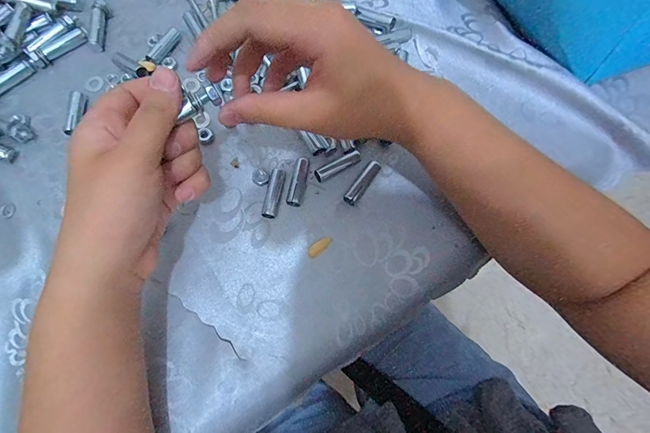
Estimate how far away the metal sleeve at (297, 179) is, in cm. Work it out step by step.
Edges: (305, 158), (292, 206)
Real size ≈ 4.0 cm
Size in pixels = sqrt((305 - 292)^2 + (206 - 158)^2) = 50 px
Focal length ≈ 330 px
Distance = focal length * real size / size in pixels = 330 * 4.0 / 50 = 26.4 cm
